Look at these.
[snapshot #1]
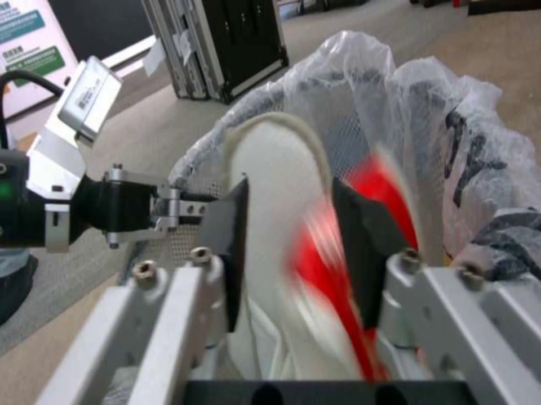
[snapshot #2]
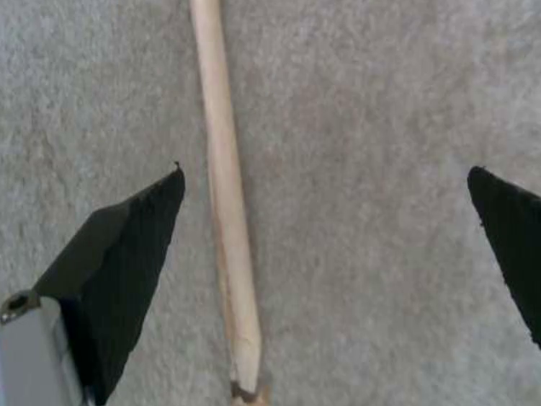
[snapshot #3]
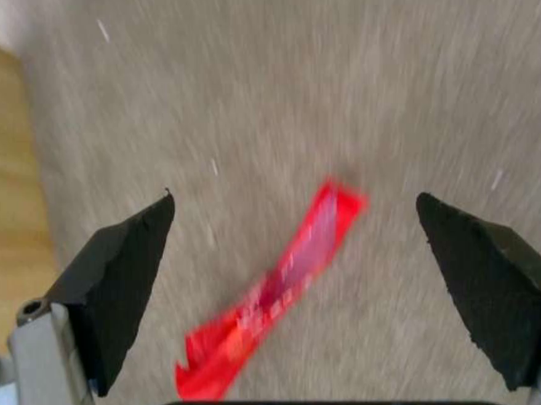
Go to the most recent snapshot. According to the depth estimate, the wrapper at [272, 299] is 11.6 inches from the camera.
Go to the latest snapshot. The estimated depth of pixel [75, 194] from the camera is 17.2 inches.
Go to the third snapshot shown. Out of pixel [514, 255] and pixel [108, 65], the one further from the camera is pixel [108, 65].
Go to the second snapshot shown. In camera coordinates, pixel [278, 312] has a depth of 8.0 inches.
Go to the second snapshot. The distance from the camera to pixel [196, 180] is 7.7 inches.
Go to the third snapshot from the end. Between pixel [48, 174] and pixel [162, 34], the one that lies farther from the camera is pixel [162, 34].
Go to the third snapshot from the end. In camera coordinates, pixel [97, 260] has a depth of 34.2 inches.
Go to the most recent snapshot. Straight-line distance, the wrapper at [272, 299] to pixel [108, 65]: 14.3 inches.
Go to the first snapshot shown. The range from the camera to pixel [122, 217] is 6.6 inches.
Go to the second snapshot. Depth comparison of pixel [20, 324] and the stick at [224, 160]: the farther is the stick at [224, 160].
